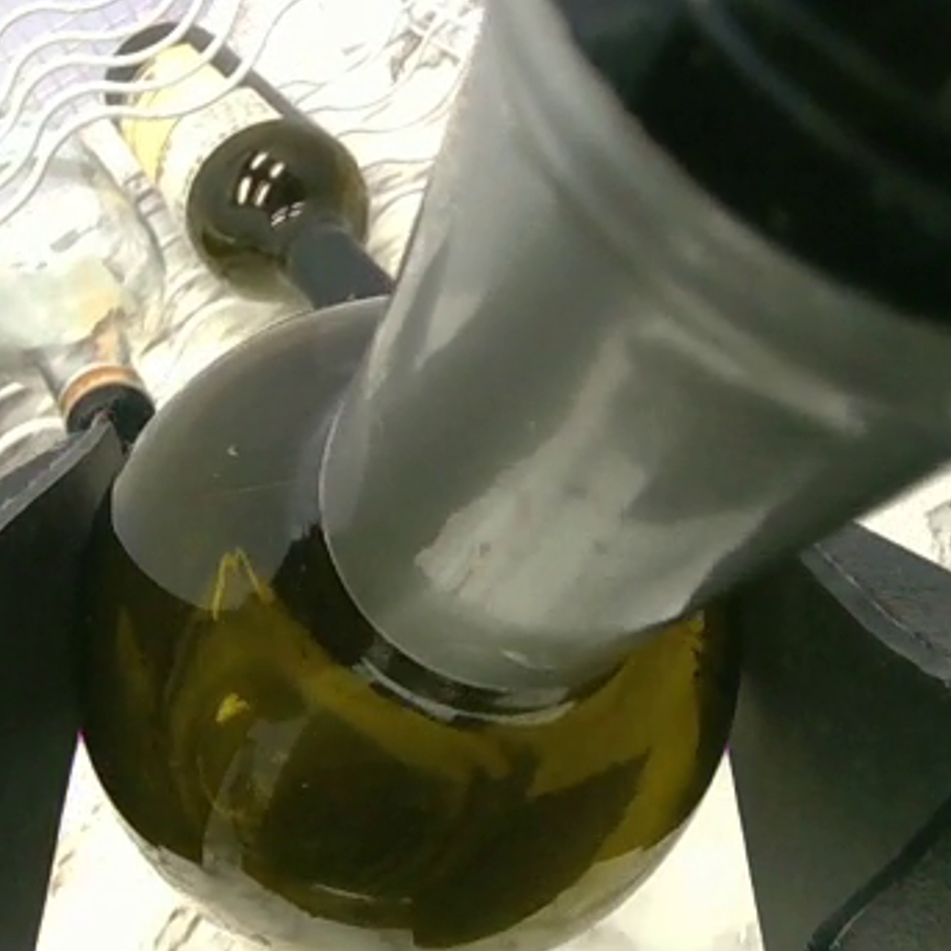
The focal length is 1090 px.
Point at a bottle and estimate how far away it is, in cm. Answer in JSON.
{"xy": [264, 187], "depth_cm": 41.8}
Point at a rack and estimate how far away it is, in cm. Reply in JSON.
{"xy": [356, 20], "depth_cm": 67.2}
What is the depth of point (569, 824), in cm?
10.2
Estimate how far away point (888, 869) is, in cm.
8.3
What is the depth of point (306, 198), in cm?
41.1
